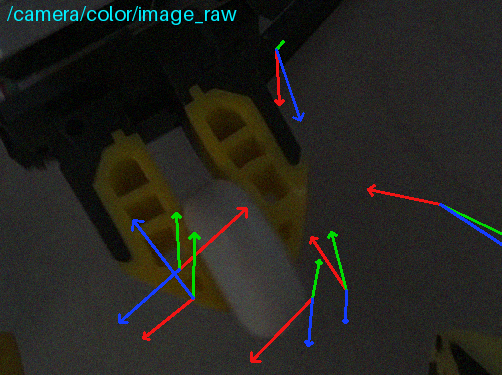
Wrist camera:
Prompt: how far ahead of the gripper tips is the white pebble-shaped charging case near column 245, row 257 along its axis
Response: 5.0 centimeters or so.

